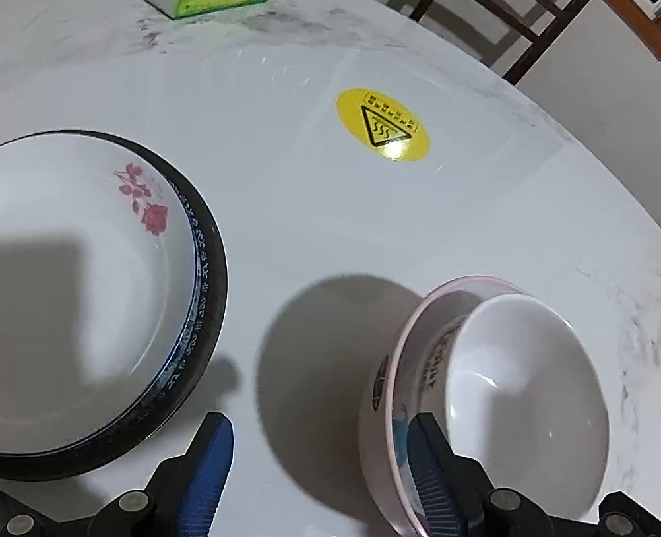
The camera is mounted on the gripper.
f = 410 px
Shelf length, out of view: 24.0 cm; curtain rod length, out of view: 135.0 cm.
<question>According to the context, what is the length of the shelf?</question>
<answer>The shelf is 24.0 cm long.</answer>
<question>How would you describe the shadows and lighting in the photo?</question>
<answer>Indoor light with distinct shadows</answer>
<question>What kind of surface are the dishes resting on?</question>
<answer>They are on a white tabletop with grey marble-like veining.</answer>
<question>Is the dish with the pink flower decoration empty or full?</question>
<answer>The dish with the pink flower decoration is empty.</answer>
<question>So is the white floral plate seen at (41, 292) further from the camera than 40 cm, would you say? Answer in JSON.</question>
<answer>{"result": false}</answer>
